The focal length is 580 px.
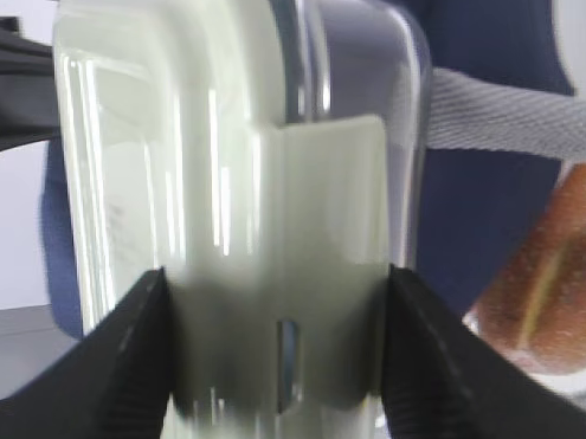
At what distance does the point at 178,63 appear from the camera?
97mm

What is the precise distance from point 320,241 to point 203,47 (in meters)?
0.038

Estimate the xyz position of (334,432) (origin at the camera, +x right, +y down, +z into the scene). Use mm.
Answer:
(8, 39, 110)

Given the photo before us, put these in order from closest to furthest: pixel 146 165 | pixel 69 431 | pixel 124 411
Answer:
pixel 69 431
pixel 124 411
pixel 146 165

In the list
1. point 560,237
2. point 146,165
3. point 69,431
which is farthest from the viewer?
point 560,237

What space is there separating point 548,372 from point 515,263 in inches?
2.27

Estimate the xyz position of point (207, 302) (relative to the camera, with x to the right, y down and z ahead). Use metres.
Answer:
(-0.015, 0.015, 0.106)

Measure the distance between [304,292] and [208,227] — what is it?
0.80 inches

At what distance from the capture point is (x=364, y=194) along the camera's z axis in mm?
100

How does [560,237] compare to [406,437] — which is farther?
[560,237]

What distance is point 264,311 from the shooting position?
0.328 feet

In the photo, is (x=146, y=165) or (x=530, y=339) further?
(x=530, y=339)

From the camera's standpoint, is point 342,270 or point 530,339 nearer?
point 342,270

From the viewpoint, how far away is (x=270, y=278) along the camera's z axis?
9.8cm

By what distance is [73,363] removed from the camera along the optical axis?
84 mm

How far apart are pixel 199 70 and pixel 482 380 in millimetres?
64

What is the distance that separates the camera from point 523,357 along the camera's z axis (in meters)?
0.271

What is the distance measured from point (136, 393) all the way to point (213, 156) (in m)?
0.040

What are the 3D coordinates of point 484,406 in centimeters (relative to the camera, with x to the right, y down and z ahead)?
(2.3, 2.3, 7.4)

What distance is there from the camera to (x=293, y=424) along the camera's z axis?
10.7cm

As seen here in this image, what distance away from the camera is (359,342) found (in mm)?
108

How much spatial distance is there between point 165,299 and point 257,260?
0.93 inches

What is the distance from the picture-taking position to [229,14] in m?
0.093
